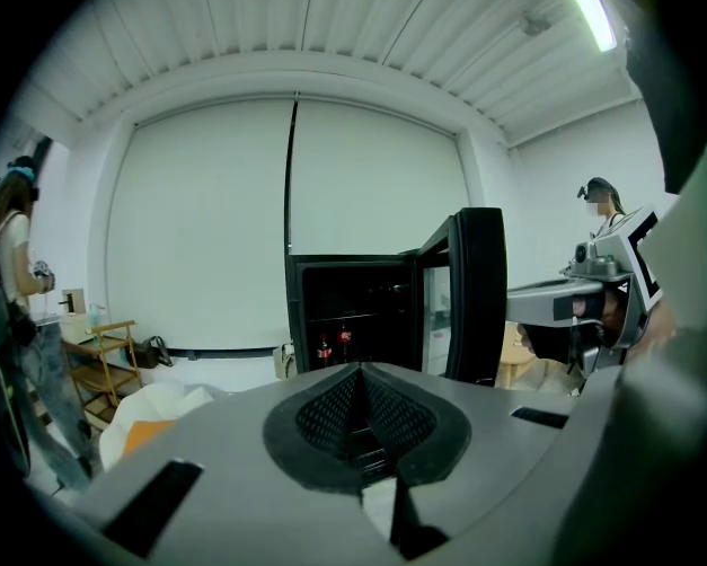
Question: Estimate depth: the surface at (220, 230). In m, please. Return JSON.
Answer: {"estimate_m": 0.96}

Question: need distance the surface at (424, 194) to the surface at (341, 253)
In m, please. Return JSON.
Answer: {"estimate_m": 0.95}

Question: Of the surface at (231, 233) and the surface at (424, 194), which sits deeper in the scene? Return JSON.
Answer: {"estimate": "surface at (424, 194)"}

Question: If you measured straight from the surface at (220, 230) to the surface at (353, 222) with a ruler, what would you get (m)? Return JSON.
Answer: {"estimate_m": 0.94}

